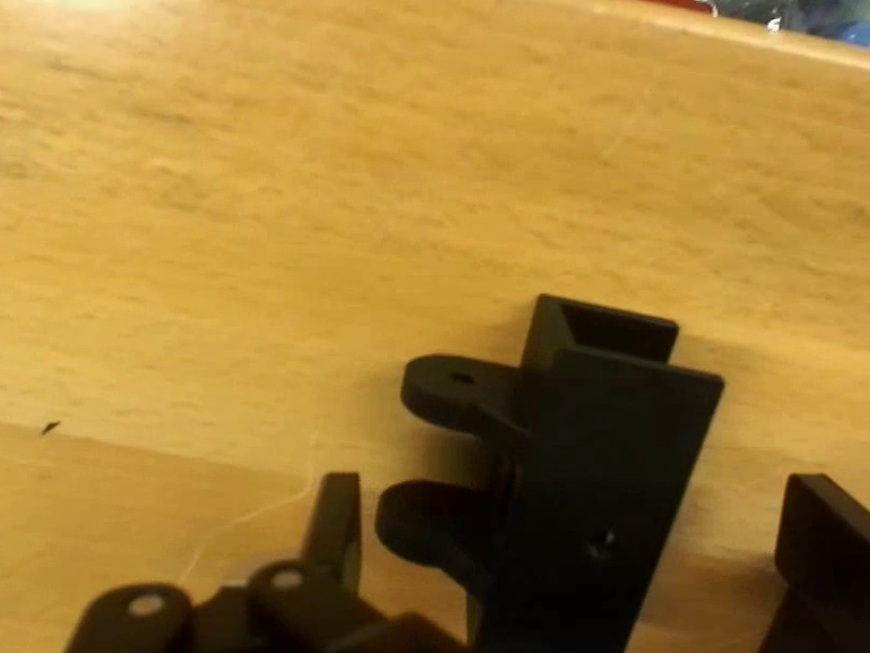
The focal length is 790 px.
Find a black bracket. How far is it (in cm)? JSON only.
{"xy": [590, 417], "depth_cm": 14.4}
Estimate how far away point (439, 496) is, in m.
0.18
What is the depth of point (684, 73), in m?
0.15
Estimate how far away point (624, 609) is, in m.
0.16
